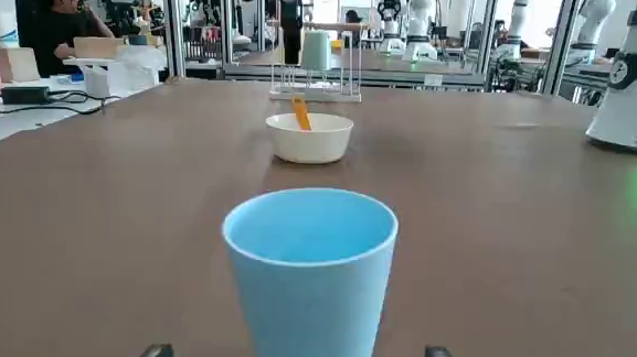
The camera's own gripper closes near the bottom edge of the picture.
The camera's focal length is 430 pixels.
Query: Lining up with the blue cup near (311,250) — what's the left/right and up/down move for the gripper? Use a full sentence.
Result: The alignment correction needed for the blue cup near (311,250) in the gripper's own frame is 0.0 cm right and 2.1 cm up.
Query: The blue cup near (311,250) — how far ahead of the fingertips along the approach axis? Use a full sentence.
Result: The along-axis distance from the fingertips to the blue cup near (311,250) works out to 7.7 cm.
